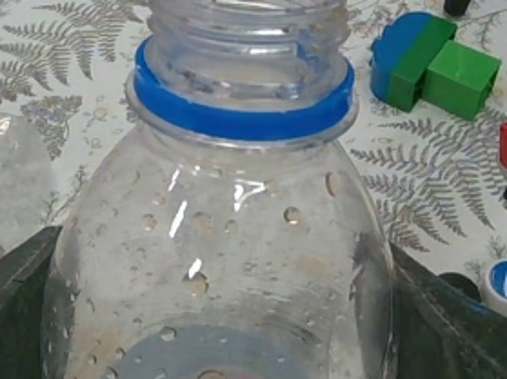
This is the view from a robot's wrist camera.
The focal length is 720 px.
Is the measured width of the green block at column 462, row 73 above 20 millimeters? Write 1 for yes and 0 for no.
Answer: 1
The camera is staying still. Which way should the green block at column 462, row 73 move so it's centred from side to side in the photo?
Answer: left
